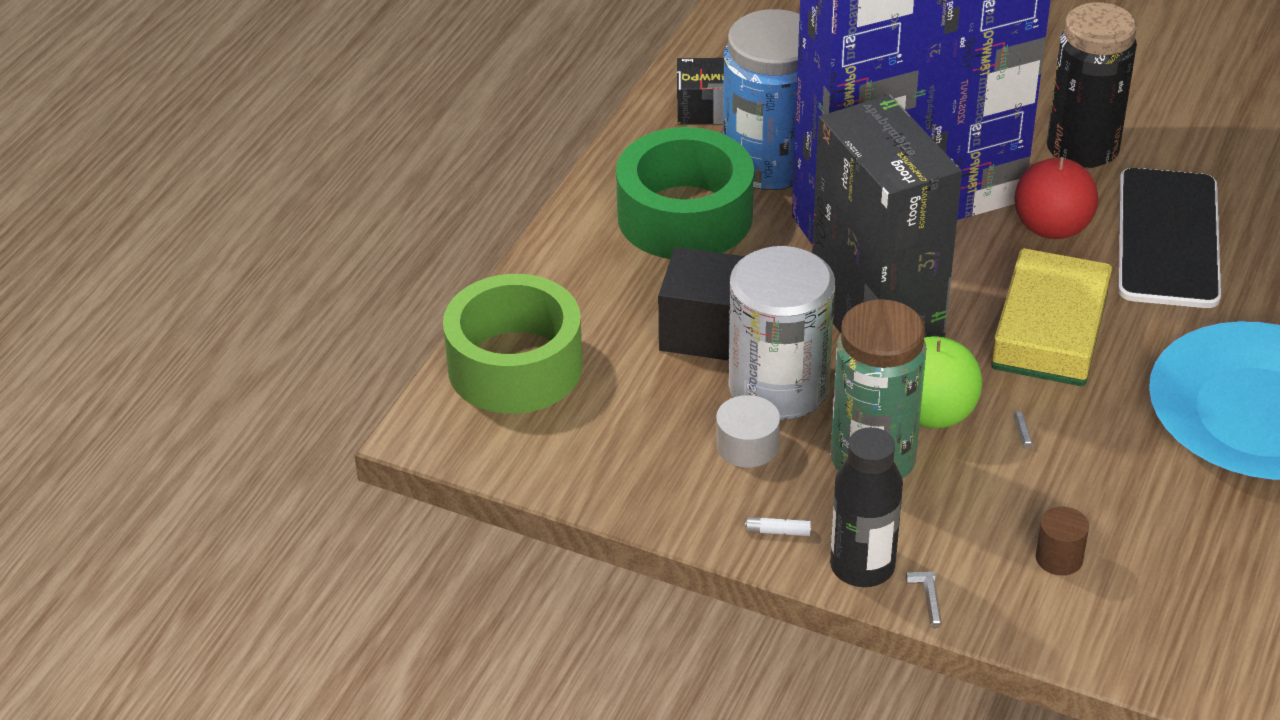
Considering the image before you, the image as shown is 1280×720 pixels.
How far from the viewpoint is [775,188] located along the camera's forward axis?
182.4 centimetres

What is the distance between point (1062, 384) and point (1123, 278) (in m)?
0.124

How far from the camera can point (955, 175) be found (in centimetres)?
157.0

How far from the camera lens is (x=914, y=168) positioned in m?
1.572

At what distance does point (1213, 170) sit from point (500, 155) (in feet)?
4.897

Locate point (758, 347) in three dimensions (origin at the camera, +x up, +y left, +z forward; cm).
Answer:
(0.9, -8.4, 158.9)

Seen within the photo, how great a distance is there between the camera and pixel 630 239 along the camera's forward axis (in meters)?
1.785

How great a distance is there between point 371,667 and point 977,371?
1.099 metres

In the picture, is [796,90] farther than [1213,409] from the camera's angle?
Yes

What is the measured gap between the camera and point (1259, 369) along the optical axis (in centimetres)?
166.3

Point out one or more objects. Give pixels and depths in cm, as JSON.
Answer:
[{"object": "sponge", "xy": [1051, 317], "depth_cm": 166.7}, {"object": "jar", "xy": [879, 378], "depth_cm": 151.0}]

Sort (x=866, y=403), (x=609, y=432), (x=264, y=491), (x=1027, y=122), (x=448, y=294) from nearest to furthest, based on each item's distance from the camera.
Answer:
(x=866, y=403)
(x=609, y=432)
(x=1027, y=122)
(x=264, y=491)
(x=448, y=294)

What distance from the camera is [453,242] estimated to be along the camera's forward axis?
3034 mm

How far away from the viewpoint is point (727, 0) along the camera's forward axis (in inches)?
79.98

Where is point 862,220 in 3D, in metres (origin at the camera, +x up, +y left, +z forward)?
(0.099, -0.158, 1.604)

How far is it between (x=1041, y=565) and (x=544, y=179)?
66.80 inches

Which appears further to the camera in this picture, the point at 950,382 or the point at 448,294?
the point at 448,294

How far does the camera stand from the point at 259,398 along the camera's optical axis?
111.00 inches
